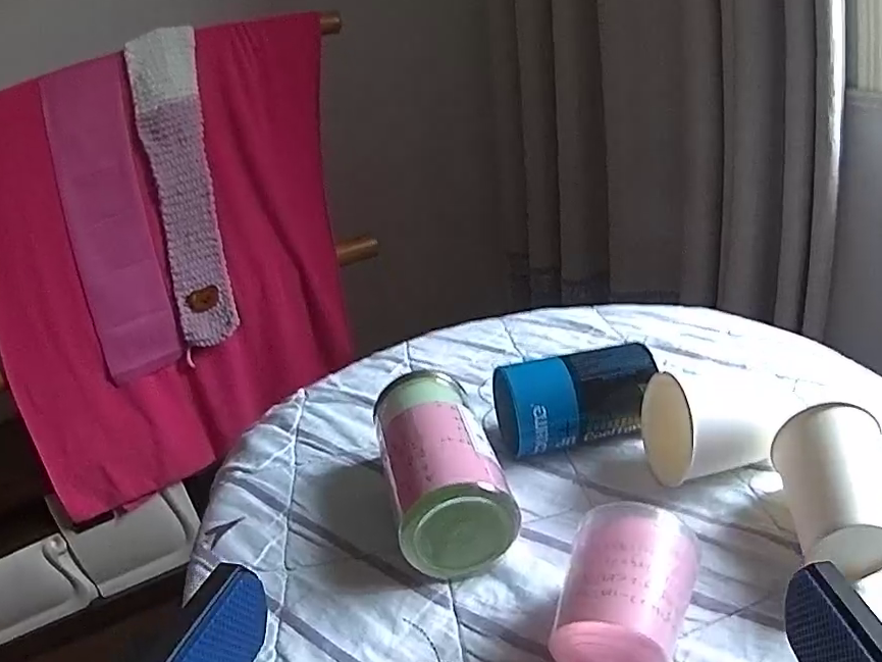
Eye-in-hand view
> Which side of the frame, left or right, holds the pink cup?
right
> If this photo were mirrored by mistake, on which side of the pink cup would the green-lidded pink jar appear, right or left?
right
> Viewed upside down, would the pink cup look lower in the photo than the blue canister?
no
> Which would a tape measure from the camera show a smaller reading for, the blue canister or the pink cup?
the pink cup
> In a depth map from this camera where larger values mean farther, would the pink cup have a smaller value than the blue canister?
yes
